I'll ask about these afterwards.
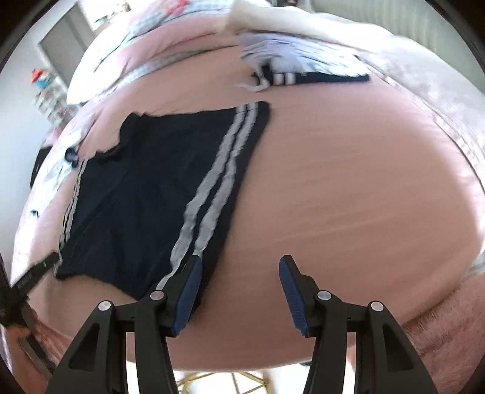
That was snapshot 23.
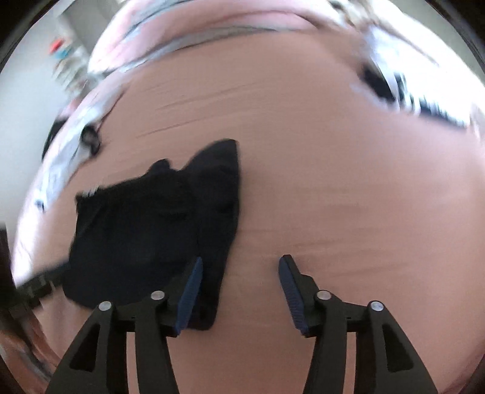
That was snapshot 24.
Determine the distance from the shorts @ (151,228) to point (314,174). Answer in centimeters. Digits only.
15.3
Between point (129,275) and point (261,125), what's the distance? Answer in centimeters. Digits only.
20.7
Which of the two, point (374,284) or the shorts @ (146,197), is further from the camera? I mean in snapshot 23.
shorts @ (146,197)
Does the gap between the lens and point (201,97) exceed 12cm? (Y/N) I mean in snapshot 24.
Y.
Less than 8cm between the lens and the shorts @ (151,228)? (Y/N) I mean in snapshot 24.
N.
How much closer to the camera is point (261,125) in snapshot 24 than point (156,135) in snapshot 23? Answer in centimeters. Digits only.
5.8
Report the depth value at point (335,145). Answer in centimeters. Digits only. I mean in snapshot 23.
18.0
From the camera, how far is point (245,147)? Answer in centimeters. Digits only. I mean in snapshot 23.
20.0
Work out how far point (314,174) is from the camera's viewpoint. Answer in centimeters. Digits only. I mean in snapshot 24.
15.5
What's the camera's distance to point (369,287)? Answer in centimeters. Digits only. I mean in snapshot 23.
11.3
